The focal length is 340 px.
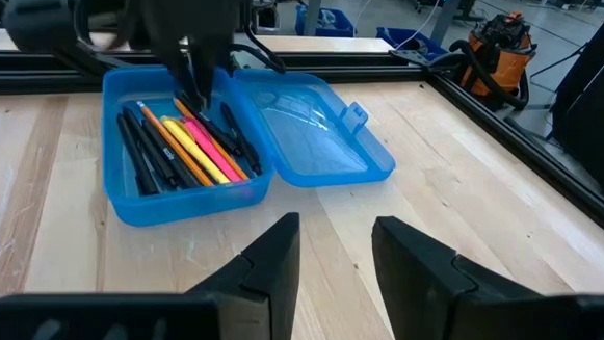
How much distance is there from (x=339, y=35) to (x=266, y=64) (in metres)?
2.415

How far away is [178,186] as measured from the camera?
31.0 centimetres

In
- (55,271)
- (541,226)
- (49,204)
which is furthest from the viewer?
(541,226)

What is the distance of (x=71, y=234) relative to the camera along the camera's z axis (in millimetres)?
262

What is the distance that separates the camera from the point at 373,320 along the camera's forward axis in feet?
0.821

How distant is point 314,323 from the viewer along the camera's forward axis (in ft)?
0.791

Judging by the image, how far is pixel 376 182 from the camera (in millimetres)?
367

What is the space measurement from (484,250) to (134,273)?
1.001 feet

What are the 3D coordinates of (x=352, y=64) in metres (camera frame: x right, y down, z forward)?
(0.086, -0.177, 0.567)

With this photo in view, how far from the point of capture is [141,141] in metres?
0.333

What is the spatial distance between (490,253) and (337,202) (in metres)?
0.151

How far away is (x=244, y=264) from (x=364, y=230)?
0.255 metres

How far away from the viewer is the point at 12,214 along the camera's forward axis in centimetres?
26.7

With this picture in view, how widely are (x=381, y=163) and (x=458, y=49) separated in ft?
8.247

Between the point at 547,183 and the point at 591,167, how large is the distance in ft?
6.722

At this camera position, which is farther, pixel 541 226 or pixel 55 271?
pixel 541 226

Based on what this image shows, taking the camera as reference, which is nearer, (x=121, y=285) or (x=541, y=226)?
(x=121, y=285)

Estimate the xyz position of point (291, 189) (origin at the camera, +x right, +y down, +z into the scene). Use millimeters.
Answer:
(-10, 20, 338)

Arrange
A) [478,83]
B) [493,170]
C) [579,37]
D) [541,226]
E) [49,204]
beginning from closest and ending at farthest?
1. [49,204]
2. [541,226]
3. [493,170]
4. [478,83]
5. [579,37]

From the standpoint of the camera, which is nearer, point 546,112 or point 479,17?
point 546,112

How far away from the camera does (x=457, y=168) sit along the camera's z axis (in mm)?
409

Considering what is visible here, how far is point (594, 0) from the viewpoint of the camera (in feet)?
16.107

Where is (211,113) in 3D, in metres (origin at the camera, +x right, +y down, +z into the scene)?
(-0.108, -0.067, 0.403)
